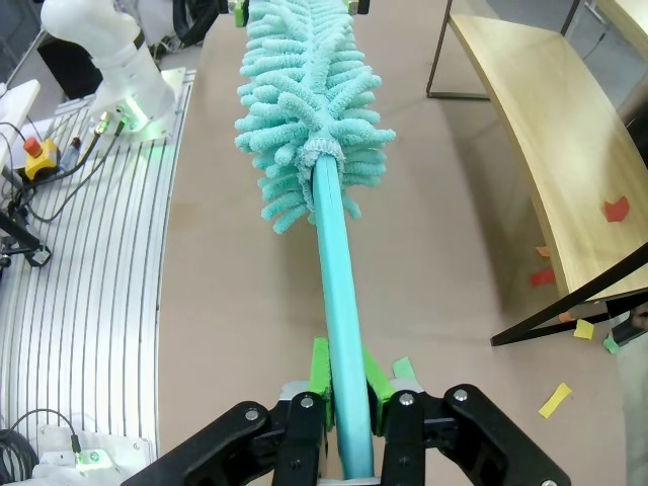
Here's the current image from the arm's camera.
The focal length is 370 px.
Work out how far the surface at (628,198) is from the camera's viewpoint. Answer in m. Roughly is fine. 0.28 m
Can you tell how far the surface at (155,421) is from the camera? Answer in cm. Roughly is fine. 48 cm
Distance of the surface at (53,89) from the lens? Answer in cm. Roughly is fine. 178 cm
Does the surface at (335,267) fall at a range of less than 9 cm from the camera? no
